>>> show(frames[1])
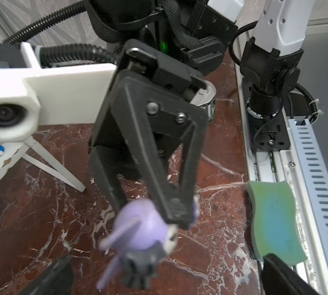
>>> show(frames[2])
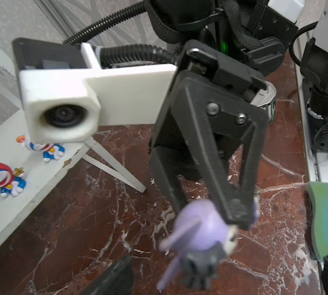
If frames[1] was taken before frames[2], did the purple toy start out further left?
Yes
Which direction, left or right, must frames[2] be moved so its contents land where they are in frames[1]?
Left
